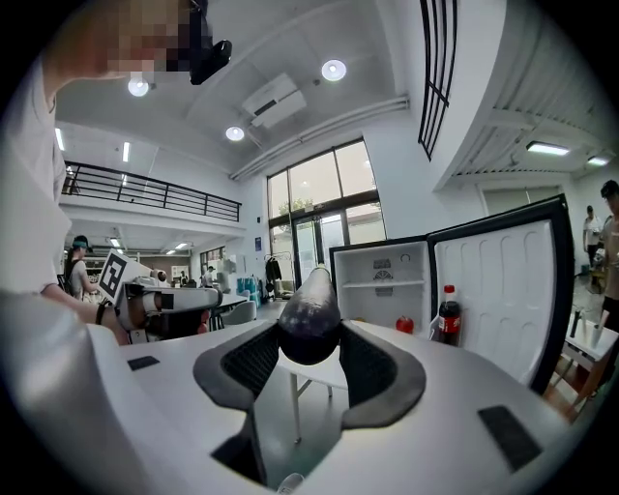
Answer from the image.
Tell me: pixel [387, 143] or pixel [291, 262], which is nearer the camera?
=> Looks like pixel [387, 143].
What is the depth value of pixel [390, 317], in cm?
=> That's 65 cm.
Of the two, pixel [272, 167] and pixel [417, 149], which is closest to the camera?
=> The closer one is pixel [417, 149].
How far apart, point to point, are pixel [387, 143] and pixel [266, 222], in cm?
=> 414 cm or so.
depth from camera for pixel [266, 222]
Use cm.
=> Roughly 466 cm.
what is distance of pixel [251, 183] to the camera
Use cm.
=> Its depth is about 488 cm.
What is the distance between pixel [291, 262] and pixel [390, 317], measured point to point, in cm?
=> About 380 cm apart.
